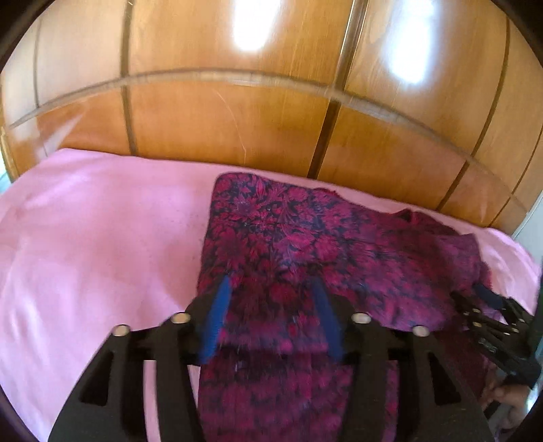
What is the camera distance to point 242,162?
0.374 meters

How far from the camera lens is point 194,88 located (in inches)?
10.87

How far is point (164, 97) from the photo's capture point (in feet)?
0.922

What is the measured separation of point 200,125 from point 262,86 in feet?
0.417

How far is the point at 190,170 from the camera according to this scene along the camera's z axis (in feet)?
1.009

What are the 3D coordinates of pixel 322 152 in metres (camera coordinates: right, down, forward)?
(0.095, -0.135, 0.359)

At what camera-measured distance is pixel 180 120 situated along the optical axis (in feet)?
1.034

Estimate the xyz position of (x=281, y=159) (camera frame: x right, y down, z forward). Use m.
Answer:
(0.019, -0.122, 0.372)

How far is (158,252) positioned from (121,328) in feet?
0.418

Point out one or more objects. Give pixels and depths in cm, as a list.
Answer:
- pink sheet (95, 231): 17.9 cm

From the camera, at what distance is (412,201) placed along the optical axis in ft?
1.383

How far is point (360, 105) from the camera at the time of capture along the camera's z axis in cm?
29.1

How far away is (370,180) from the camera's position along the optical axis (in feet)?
1.290

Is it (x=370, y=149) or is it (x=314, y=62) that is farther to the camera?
(x=370, y=149)

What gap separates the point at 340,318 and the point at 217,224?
0.379 feet

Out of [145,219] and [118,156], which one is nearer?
[145,219]

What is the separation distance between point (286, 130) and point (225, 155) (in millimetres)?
119
